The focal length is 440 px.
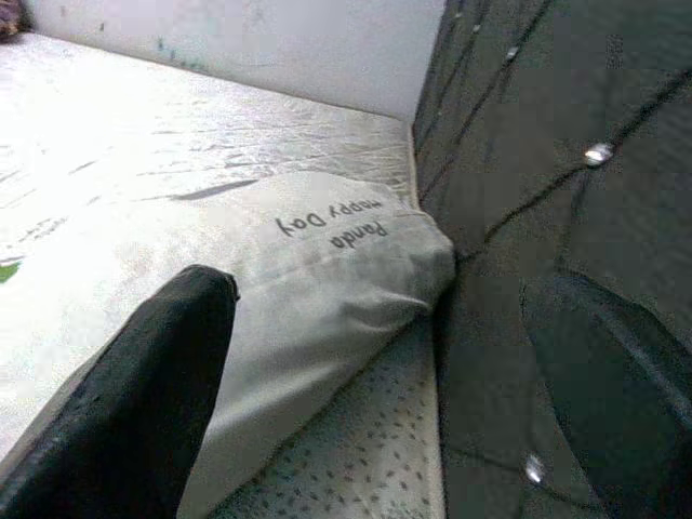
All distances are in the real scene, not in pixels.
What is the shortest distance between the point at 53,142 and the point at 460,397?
86.0 cm

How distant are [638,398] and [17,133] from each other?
105.9 cm

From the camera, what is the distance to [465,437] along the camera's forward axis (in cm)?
41.9

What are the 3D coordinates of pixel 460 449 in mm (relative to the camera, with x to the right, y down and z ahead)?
(108, 187, 423)

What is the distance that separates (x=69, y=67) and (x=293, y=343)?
46.56 inches

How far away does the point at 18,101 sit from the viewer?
0.952 m

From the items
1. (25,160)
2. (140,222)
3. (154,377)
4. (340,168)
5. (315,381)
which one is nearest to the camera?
(154,377)

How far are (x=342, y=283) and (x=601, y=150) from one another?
24.8 centimetres

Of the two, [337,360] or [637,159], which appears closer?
[637,159]

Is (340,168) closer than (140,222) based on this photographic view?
No

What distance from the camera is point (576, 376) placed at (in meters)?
0.083

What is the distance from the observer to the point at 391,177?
3.282ft

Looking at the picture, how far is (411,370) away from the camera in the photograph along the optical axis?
0.549 metres

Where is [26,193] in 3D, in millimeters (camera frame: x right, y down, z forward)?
(-505, -96, 698)

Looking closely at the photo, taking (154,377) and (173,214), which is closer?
(154,377)

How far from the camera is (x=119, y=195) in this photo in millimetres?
745

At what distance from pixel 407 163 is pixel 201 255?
77.1 cm

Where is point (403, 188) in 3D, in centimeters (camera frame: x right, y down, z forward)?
(12.5, -14.3, 97.0)

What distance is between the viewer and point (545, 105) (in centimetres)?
41.0

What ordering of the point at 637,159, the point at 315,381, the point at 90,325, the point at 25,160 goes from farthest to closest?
the point at 25,160, the point at 315,381, the point at 90,325, the point at 637,159

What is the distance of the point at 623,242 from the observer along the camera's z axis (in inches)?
10.24

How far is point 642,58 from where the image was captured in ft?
0.931

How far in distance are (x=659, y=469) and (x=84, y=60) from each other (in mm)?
1519
